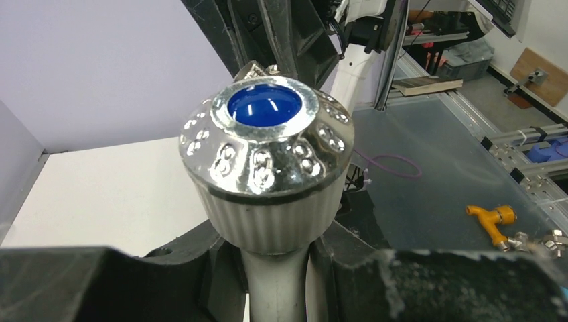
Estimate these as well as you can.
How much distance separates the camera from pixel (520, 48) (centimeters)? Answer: It's roughly 224.7 cm from the lens.
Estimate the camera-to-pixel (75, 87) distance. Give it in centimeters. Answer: Estimated at 74.2 cm.
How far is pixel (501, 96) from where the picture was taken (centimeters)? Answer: About 231.5 cm.
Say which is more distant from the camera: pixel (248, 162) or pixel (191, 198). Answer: That's pixel (191, 198).
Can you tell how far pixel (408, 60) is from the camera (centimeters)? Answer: Somewhere near 117.8 cm.
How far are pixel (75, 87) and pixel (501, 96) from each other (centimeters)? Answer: It comes to 278.3 cm.
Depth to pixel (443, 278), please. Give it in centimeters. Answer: Roughly 3.2 cm from the viewpoint.
